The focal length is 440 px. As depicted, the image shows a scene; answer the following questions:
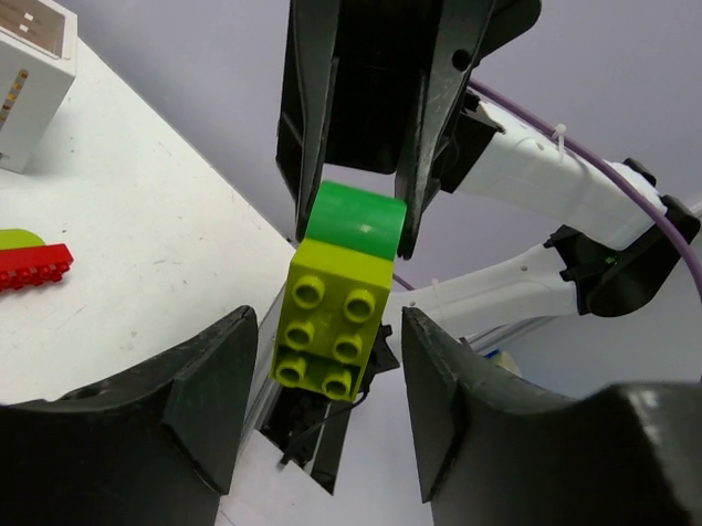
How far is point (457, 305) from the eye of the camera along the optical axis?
0.45 metres

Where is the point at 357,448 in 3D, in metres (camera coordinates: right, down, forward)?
(0.009, 0.243, 0.566)

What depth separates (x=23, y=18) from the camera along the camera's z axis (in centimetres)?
39.7

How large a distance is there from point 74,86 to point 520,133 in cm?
55.0

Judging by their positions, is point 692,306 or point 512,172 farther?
point 692,306

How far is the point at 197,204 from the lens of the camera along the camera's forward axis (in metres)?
0.60

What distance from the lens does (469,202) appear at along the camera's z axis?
28.17 inches

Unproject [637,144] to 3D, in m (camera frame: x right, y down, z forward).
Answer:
(0.409, -0.170, 0.622)

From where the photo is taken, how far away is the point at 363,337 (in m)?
0.13

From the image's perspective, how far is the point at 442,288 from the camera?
0.47 m

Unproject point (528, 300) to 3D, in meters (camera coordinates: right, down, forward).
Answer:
(0.177, 0.037, 0.433)

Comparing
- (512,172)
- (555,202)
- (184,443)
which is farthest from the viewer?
(555,202)

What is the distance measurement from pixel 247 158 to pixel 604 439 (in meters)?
0.73

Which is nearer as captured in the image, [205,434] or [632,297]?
[205,434]

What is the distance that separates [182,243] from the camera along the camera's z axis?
21.26 inches

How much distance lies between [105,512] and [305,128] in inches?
5.10

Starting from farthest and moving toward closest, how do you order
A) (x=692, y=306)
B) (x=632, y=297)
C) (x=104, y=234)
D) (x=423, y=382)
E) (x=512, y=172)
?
(x=692, y=306), (x=104, y=234), (x=632, y=297), (x=512, y=172), (x=423, y=382)

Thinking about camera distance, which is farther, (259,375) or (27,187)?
(259,375)

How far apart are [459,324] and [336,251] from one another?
1.124 ft

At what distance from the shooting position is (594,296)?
40.6cm

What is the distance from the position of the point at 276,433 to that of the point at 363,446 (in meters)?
0.15

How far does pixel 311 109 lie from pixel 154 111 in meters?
0.65

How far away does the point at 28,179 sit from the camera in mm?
426
